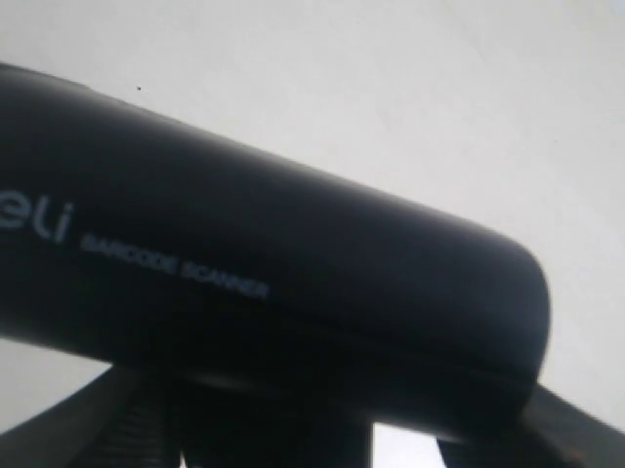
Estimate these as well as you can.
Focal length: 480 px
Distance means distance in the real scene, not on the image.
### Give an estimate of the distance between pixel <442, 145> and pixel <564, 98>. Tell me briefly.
About 139 mm.

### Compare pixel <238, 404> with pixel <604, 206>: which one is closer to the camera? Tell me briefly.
Pixel <238, 404>, by the look of it.

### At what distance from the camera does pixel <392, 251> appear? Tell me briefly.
Close to 67 mm.

